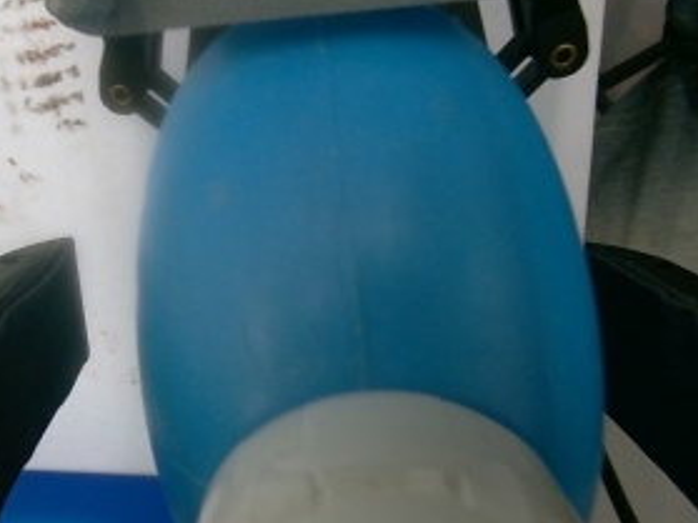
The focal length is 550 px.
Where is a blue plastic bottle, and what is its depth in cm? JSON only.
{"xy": [364, 253], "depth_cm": 6.6}
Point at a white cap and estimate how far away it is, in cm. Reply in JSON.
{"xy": [381, 466], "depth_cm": 5.3}
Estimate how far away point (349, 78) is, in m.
0.073
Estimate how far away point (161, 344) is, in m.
0.072
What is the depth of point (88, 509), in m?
0.289
